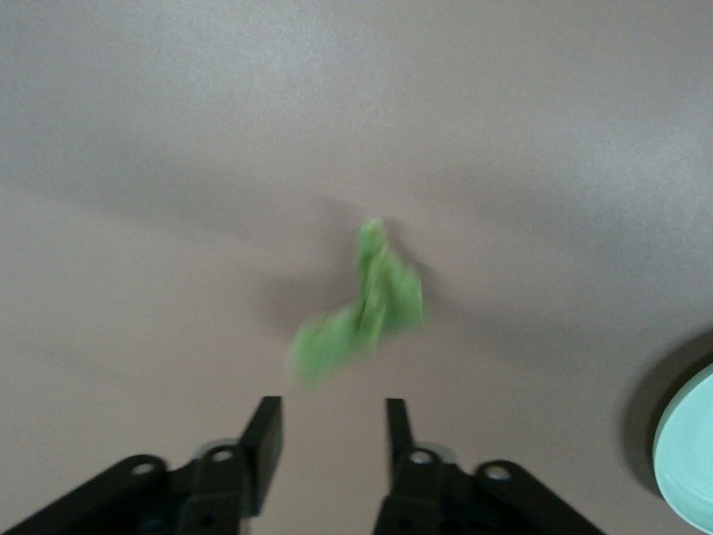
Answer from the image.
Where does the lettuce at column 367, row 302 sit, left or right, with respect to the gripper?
Right
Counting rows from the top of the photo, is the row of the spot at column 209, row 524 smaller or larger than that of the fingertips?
Larger
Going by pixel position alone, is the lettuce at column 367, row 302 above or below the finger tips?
Above
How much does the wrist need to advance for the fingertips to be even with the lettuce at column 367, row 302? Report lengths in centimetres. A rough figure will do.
About 18 cm
